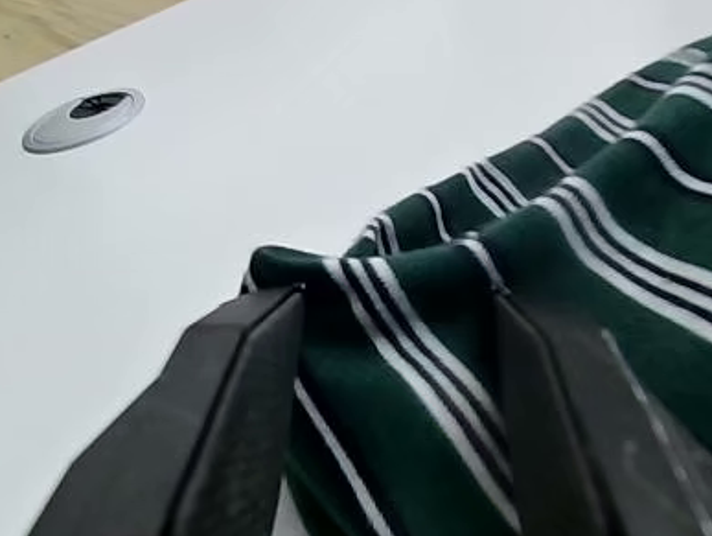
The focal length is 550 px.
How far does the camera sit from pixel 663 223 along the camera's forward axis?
100 mm

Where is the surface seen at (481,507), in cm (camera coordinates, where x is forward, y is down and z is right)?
(8.0, 3.4, 1.8)

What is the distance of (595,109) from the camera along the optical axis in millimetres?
151

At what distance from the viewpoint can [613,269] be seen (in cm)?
9.9

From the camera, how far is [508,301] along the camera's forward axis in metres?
0.079

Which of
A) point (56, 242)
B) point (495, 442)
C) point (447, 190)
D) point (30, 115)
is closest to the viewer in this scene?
point (495, 442)

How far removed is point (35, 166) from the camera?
24.1cm

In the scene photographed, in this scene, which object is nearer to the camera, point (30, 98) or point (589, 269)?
point (589, 269)

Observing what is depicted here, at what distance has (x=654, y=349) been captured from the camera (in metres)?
0.085

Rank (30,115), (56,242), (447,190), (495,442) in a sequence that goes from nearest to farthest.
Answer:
(495,442) < (447,190) < (56,242) < (30,115)

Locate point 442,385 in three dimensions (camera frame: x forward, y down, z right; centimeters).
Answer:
(9.0, 1.9, 1.4)

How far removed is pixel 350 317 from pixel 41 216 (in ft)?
0.531

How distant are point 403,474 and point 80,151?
216mm

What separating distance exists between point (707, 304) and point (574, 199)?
30mm

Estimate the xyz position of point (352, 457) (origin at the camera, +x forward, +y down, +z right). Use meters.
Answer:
(0.089, 0.030, 0.000)

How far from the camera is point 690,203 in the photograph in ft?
0.330

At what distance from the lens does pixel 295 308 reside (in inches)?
3.32

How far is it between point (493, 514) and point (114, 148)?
0.217 metres

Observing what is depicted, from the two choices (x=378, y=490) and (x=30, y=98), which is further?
(x=30, y=98)

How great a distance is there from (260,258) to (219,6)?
302 millimetres

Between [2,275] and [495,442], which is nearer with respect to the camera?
[495,442]

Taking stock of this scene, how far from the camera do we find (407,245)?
132 mm
